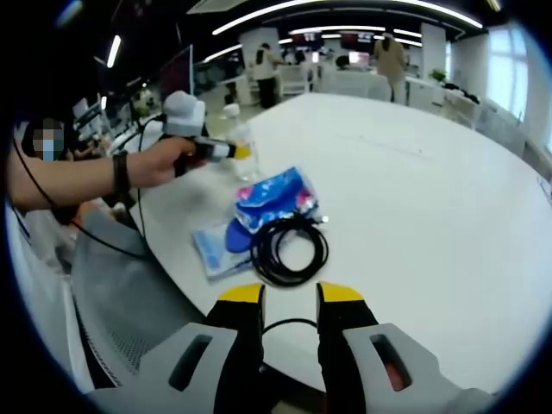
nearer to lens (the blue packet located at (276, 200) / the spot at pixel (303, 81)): The blue packet located at (276, 200)
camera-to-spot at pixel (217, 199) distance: 15.2 inches
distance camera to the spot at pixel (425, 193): 12.1 inches
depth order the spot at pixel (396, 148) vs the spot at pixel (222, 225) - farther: The spot at pixel (396, 148)
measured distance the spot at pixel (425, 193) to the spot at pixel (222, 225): 16.5 inches
